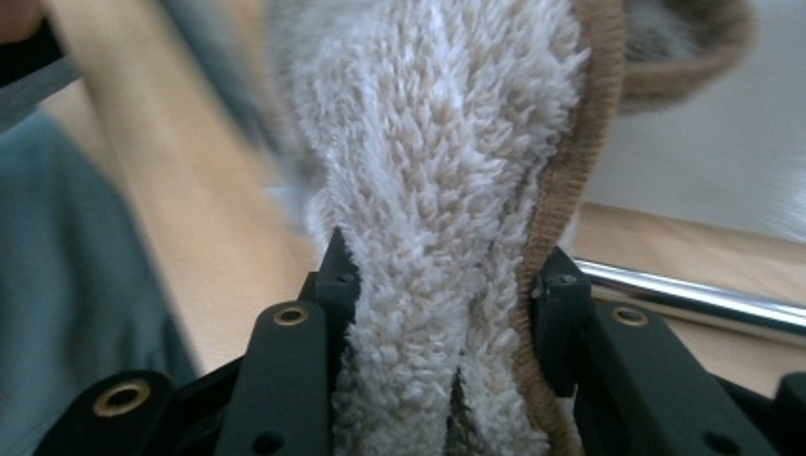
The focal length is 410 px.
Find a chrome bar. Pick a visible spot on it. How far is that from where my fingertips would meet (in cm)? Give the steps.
Where the fingertips would meet: at (434, 251), depth ≈ 11.2 cm
Chrome bar: at (715, 306), depth ≈ 11.0 cm
Ahead = object depth - fingertip depth = 11.0 - 11.2 = -0.2 cm
Right of the fingertips ≈ 7.5 cm
Down from the fingertips ≈ 1.5 cm
Total distance = √(ahead² + right² + down²) = √((-0.2)² + 7.5² + 1.5²) = 7.7 cm
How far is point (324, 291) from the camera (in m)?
0.075
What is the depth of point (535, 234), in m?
0.072
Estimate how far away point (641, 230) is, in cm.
12.3
